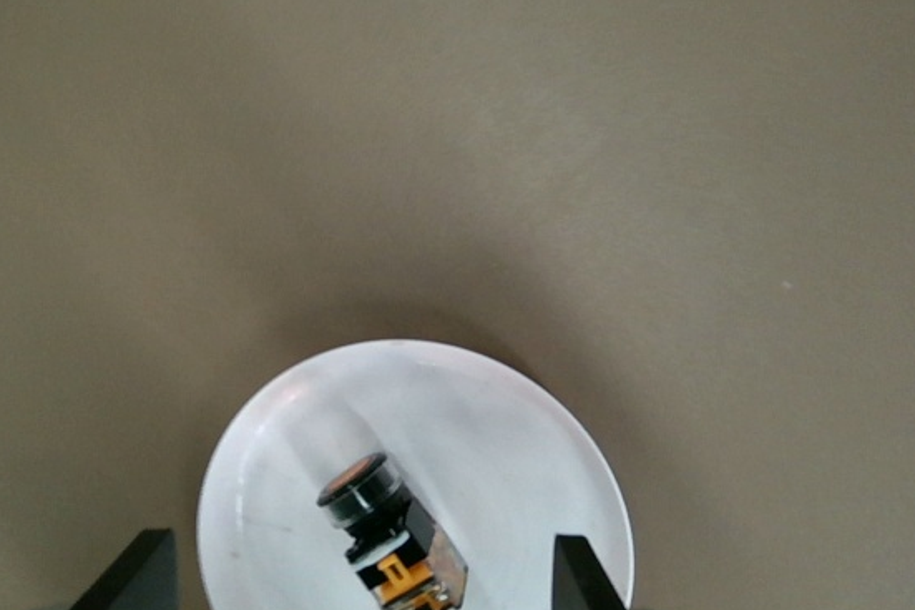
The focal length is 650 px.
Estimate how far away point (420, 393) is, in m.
0.268
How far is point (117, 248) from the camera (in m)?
0.290
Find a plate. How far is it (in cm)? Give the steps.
Location: (487, 449)
Edge pixels: (198, 526), (628, 526)
Apparent size = 628 − 198 = 430 px
Physical size ≈ 18.2 cm
Distance = focal length × physical size / apparent size = 650 × 18.2 / 430 = 27.5 cm
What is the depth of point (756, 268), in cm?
25.0
